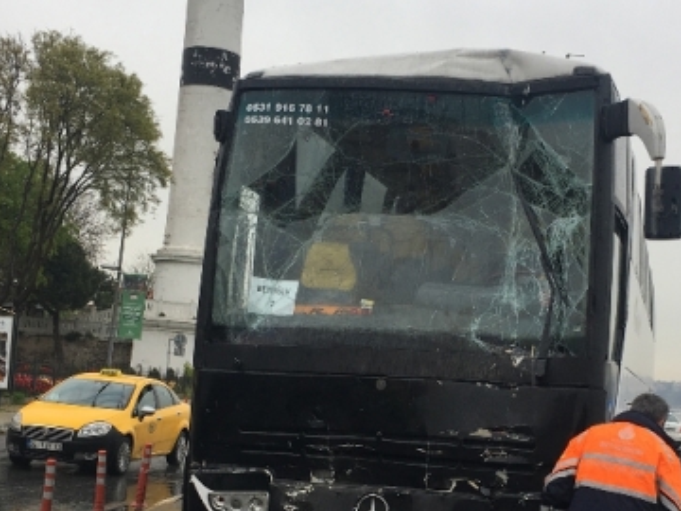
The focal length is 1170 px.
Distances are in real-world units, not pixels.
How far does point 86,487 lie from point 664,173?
11632mm

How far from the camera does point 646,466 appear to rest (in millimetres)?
5481

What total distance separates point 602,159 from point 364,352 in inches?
71.4

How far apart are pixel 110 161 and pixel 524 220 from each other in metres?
31.6

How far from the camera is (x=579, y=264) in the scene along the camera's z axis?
6680mm

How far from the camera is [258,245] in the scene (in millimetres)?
7006

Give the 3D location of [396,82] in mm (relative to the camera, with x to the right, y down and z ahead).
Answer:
(348, -1071, 7265)

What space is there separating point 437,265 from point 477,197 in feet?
1.61

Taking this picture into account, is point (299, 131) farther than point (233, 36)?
No

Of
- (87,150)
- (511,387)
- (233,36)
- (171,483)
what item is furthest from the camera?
(233,36)

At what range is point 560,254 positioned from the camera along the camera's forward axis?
22.0ft

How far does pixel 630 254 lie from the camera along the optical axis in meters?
8.08

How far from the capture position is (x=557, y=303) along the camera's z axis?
6.60 m

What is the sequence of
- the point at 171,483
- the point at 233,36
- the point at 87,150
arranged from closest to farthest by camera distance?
the point at 171,483
the point at 87,150
the point at 233,36

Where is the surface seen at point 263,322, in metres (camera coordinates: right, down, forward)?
(-0.45, 0.39, 6.86)

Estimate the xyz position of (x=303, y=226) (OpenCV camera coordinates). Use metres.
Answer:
(-0.22, -0.17, 7.00)

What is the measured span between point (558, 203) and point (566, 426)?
1333 mm

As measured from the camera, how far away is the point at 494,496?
21.0ft

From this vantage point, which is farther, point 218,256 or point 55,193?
point 55,193

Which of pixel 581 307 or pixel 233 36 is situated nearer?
pixel 581 307

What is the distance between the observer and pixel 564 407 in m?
6.39

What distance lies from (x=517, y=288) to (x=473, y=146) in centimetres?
94

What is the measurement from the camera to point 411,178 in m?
7.03
